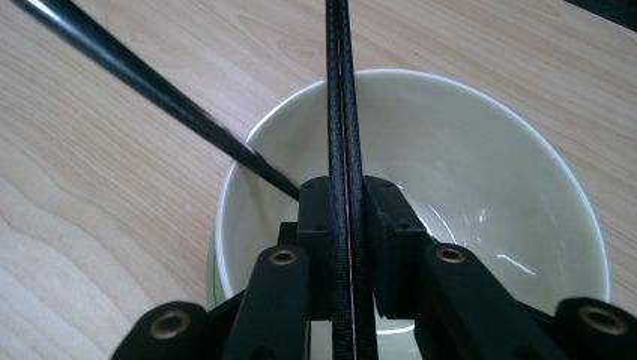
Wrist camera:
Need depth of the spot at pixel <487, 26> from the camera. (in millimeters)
249 mm
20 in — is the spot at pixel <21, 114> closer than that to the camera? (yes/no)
yes
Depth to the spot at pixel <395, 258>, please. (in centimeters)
7.2 cm
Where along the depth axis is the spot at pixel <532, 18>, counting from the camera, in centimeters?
25.6 cm
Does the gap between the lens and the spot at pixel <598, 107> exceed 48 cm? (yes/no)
no
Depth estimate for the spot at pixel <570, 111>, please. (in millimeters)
217 mm
